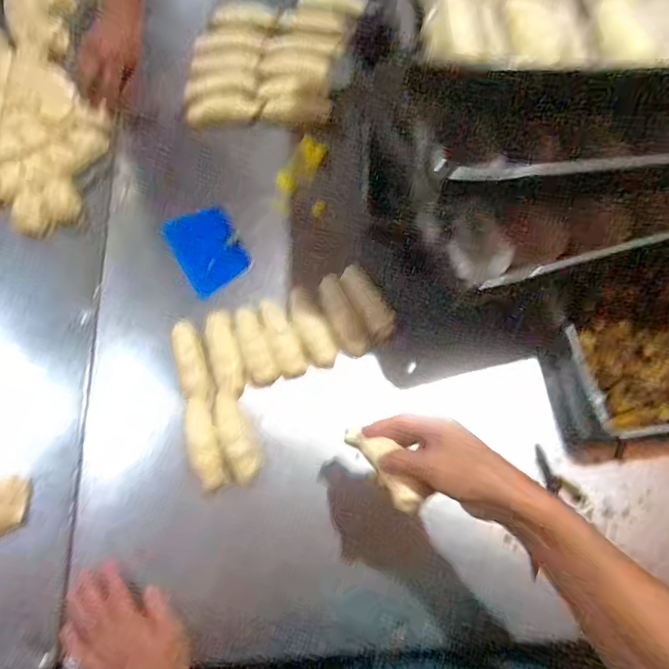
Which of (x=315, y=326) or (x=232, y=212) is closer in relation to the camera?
(x=315, y=326)

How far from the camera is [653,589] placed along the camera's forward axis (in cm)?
31.6

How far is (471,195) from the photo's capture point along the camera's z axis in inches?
22.17

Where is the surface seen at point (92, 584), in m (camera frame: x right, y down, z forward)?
(-0.271, 0.279, 0.504)

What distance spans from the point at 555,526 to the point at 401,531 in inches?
8.64

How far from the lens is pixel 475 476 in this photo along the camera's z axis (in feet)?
1.22

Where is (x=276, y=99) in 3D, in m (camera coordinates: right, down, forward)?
(-0.092, -0.368, 0.743)

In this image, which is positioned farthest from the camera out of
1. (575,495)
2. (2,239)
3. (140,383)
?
(2,239)

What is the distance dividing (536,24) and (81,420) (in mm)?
649

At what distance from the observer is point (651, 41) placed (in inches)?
15.88

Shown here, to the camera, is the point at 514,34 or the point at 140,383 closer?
the point at 514,34

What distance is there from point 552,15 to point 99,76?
25.35 inches

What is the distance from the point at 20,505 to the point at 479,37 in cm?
68.7

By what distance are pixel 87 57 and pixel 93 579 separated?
2.431 feet

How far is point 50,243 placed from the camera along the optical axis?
2.293 feet

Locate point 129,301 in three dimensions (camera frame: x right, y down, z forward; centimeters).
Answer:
(-28.4, -4.5, 63.8)

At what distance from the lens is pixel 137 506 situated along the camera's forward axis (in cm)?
53.6

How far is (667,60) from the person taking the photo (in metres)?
0.40

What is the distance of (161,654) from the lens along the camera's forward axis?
46.0 centimetres

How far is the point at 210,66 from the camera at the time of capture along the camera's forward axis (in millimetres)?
756

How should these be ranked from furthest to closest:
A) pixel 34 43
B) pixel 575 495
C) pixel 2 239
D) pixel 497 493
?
pixel 34 43
pixel 2 239
pixel 575 495
pixel 497 493

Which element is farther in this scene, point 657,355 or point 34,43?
point 34,43

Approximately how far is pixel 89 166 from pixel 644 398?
83.1 centimetres
